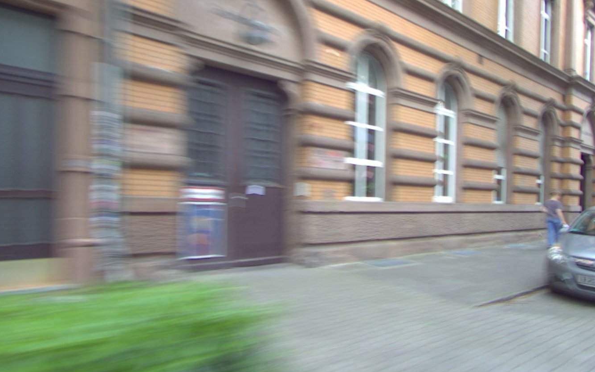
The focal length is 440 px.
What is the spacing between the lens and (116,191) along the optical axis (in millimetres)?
5796

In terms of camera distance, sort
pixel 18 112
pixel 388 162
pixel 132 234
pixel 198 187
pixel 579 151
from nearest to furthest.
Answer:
pixel 18 112, pixel 132 234, pixel 198 187, pixel 388 162, pixel 579 151

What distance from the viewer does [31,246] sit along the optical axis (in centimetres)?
537

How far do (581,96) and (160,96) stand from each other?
16.9 metres

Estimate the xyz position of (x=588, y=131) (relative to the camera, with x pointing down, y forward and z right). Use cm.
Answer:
(-213, 1848, 1197)

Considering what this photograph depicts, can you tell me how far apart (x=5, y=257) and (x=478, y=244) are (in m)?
11.0

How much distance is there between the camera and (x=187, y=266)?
7032 mm

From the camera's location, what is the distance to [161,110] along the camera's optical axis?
625 centimetres

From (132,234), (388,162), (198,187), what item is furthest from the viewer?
(388,162)

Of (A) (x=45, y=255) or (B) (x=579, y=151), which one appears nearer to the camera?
(A) (x=45, y=255)

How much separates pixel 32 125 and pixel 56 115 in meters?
0.31

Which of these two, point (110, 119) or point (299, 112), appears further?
point (299, 112)

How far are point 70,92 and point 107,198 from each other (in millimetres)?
1329

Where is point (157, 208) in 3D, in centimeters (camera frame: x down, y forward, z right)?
(30, 615, -196)

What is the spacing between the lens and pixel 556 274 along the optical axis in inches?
275

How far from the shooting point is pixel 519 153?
14233mm

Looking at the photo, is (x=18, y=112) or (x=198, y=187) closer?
(x=18, y=112)

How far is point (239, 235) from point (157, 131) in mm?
2369

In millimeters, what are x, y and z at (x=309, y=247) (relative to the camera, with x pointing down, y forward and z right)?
(1087, 8092, 219)

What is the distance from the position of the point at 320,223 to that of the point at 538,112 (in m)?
10.6

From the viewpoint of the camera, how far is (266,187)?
8145mm

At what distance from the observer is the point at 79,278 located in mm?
5439

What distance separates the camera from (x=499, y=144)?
1305 centimetres
